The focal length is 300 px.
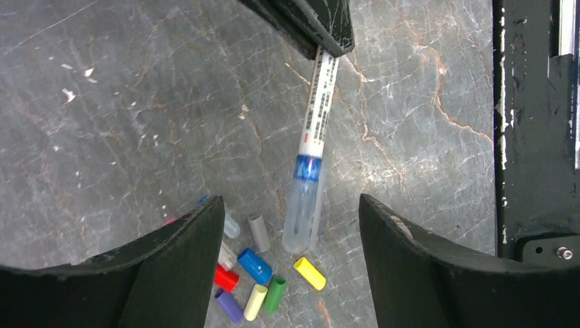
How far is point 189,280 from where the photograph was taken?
0.100m

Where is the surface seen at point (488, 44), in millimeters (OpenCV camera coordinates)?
(160, -99, 241)

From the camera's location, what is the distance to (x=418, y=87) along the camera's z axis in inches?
9.63

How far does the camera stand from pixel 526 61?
0.243 metres

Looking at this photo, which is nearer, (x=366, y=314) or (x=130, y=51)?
(x=130, y=51)

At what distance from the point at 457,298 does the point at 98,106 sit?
27.7 cm

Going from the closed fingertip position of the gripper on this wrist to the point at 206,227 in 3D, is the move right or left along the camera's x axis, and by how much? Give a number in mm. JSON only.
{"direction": "left", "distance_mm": 33}

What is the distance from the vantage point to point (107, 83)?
0.782 feet

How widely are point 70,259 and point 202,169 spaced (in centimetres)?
14.6

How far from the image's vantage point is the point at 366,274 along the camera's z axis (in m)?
0.269

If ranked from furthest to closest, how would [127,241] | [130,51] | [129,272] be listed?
[127,241] > [130,51] > [129,272]

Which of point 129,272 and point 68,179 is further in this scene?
point 68,179

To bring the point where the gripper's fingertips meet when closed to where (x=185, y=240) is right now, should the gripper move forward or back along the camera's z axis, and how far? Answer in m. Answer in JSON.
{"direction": "back", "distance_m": 0.053}

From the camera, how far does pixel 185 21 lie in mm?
233

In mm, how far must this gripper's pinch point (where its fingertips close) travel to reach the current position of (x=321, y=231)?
122

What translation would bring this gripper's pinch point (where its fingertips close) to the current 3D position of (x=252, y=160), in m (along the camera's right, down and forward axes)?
(-0.034, -0.022, 0.102)

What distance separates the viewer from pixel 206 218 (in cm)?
11.8

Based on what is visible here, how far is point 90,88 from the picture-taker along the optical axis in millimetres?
239

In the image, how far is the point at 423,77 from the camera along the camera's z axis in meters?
0.243

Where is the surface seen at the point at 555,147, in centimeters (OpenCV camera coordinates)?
(22.5, -1.5, 25.3)

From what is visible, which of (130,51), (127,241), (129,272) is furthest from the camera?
(127,241)

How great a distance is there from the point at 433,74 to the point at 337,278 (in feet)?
0.641

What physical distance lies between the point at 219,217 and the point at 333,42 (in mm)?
95

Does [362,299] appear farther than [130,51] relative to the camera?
Yes

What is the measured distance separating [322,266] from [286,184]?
0.271 ft

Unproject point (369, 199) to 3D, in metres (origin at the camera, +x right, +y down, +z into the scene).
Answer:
(0.034, 0.016, 0.136)

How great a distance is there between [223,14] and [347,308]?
0.908 feet
